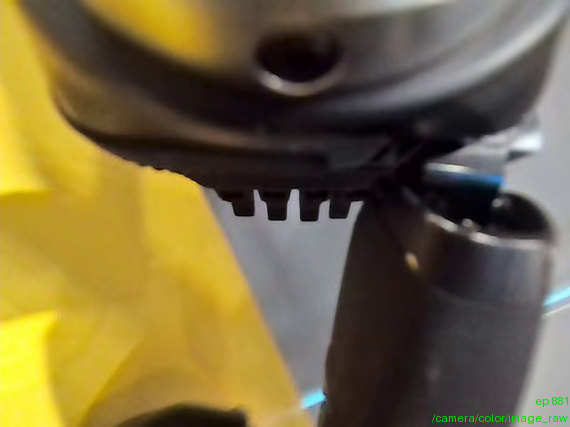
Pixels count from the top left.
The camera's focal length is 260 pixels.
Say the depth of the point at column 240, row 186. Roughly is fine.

~76 mm

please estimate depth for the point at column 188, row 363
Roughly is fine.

~158 mm

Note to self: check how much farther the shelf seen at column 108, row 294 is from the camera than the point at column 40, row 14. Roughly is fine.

~91 mm

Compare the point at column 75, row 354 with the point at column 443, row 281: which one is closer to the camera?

the point at column 443, row 281

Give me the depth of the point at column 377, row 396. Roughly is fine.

~64 mm

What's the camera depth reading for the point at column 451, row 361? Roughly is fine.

~52 mm

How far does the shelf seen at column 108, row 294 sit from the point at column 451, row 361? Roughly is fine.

~146 mm

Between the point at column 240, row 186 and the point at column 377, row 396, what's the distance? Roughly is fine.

~64 mm

